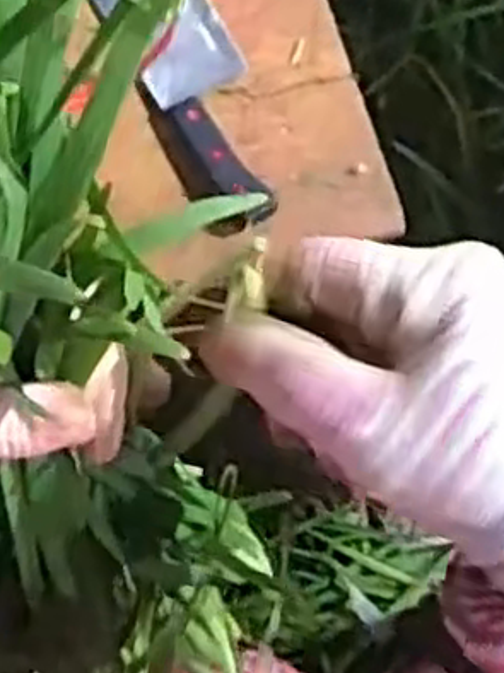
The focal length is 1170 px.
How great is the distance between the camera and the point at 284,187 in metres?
0.767

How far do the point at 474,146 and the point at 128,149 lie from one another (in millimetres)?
345

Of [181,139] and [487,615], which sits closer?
[487,615]

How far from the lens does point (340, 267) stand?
0.329 metres

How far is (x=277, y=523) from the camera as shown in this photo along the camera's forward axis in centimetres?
94.5

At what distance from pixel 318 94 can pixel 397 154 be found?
8.22 inches

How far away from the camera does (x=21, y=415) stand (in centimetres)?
32.9

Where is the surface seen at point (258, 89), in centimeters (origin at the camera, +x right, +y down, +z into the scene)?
(0.4, -16.8, 78.8)

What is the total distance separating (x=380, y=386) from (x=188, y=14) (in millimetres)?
543

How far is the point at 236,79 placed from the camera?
2.578 feet

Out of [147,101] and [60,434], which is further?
[147,101]

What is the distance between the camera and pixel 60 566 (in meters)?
0.418

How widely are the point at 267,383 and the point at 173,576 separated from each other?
16.2cm

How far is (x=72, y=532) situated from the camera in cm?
40.1

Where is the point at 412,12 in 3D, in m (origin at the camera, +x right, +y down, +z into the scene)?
(0.138, -0.281, 1.012)

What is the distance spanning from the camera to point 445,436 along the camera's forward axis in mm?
318

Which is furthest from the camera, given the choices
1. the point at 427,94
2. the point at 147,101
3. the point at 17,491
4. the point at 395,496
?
the point at 427,94

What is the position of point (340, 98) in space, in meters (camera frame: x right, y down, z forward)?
(0.060, -0.163, 0.795)

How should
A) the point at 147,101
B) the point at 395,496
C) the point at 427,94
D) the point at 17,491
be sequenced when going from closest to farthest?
the point at 395,496, the point at 17,491, the point at 147,101, the point at 427,94

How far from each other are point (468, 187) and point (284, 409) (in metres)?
0.685

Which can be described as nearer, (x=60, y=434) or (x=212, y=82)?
(x=60, y=434)

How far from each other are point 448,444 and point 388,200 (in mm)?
465

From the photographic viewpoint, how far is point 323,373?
324mm
